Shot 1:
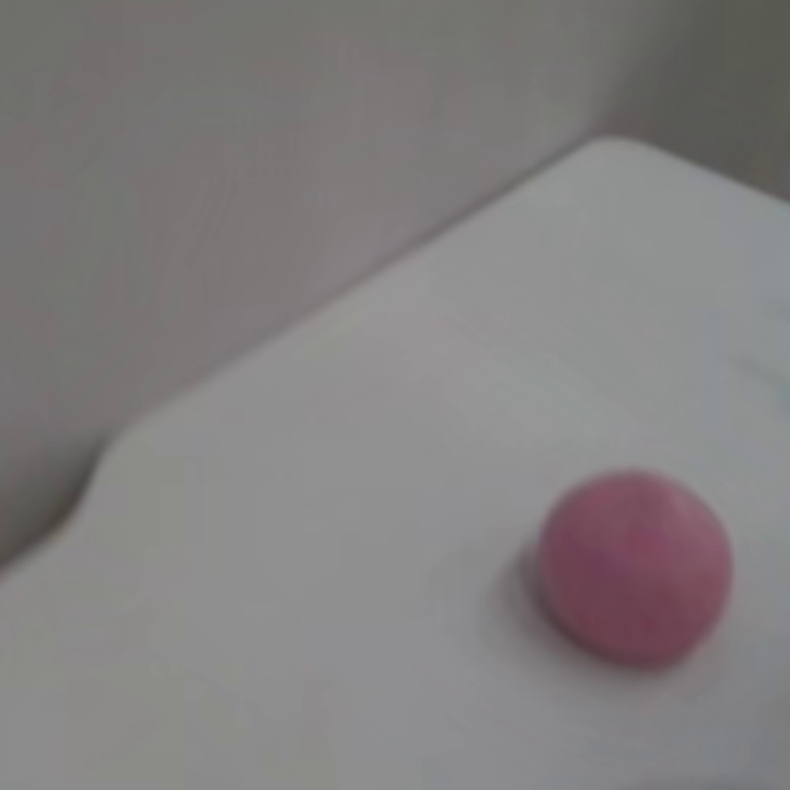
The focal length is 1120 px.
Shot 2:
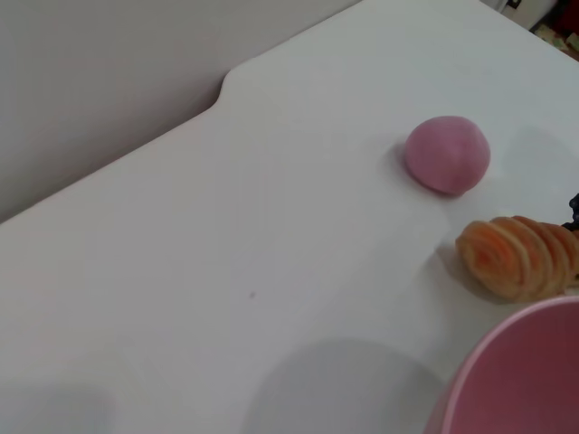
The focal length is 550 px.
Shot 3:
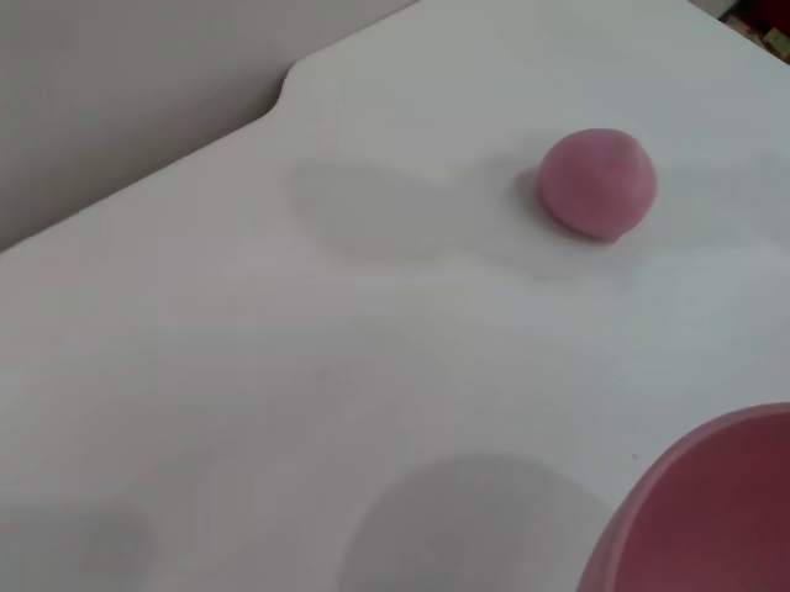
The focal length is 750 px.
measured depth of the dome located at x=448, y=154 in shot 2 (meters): 0.43
